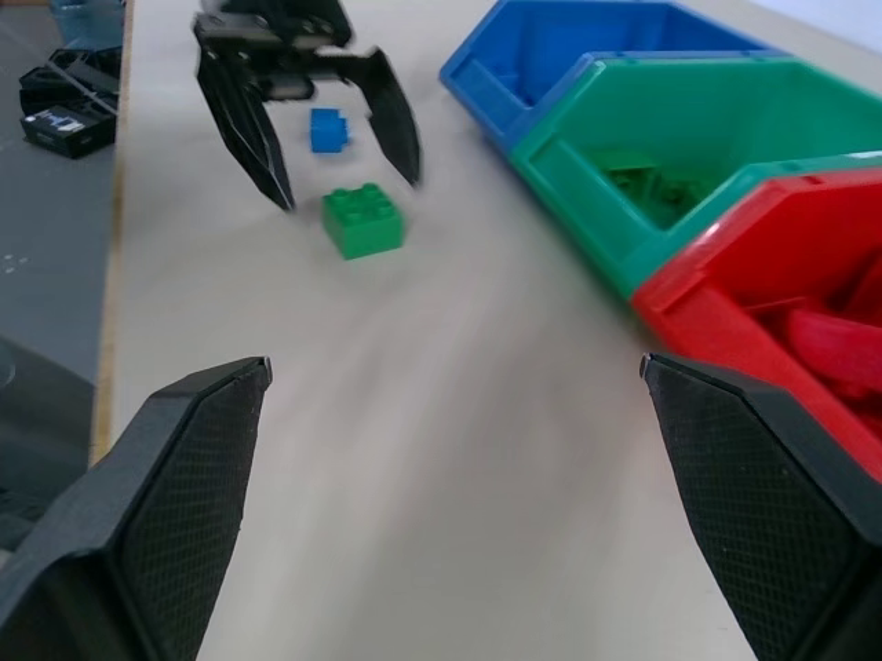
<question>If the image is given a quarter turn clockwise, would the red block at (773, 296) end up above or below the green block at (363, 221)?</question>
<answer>below</answer>
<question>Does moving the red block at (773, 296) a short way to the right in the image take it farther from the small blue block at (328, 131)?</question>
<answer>yes</answer>
